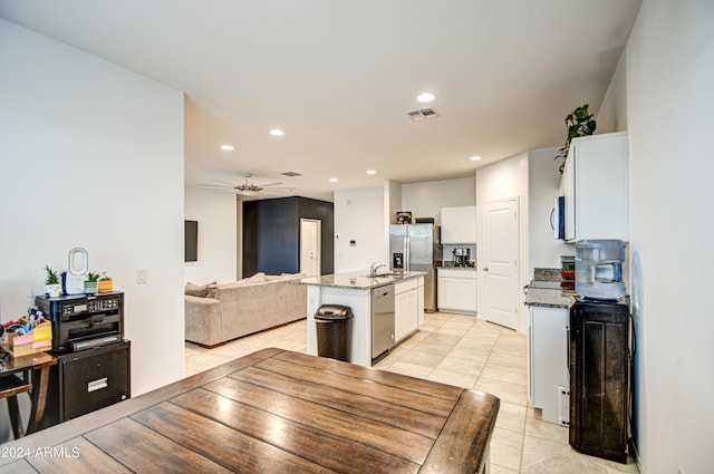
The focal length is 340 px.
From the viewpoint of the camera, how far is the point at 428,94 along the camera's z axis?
310 cm

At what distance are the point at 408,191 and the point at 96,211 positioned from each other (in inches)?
242

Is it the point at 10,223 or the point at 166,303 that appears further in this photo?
the point at 166,303

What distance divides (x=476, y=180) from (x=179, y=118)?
4.96 metres

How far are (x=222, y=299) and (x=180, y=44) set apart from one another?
313 centimetres

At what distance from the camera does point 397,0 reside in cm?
191

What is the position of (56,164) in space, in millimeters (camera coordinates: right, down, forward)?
(-1992, -480, 2271)

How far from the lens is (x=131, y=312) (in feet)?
8.57

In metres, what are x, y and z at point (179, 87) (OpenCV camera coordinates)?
(-1.52, -1.28, 2.93)

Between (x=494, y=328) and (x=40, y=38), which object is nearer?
(x=40, y=38)

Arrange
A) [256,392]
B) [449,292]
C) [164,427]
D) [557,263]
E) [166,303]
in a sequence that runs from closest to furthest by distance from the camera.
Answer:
[164,427], [256,392], [166,303], [557,263], [449,292]

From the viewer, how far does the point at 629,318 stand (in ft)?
6.97

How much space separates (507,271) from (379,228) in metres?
3.10

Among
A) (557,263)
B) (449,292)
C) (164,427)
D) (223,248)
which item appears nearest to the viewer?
(164,427)

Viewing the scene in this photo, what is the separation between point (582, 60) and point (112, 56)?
3447 millimetres

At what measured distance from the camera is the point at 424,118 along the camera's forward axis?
368cm

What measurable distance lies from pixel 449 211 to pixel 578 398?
4982mm

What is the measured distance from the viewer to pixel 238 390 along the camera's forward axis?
4.19ft

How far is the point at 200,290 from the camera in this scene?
467cm

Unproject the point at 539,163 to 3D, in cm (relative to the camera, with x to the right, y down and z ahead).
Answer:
(266, -107, 500)

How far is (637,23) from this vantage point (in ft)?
6.68

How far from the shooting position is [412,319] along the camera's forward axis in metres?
4.96

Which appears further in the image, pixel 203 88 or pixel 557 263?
pixel 557 263
